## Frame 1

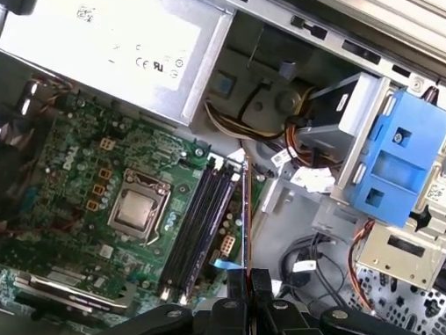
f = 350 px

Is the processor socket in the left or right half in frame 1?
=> Left
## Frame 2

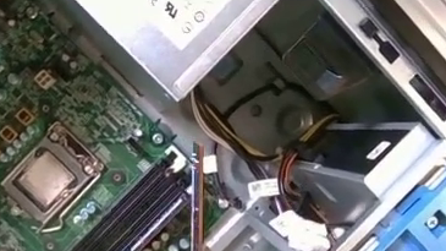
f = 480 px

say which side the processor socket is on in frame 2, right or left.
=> Left
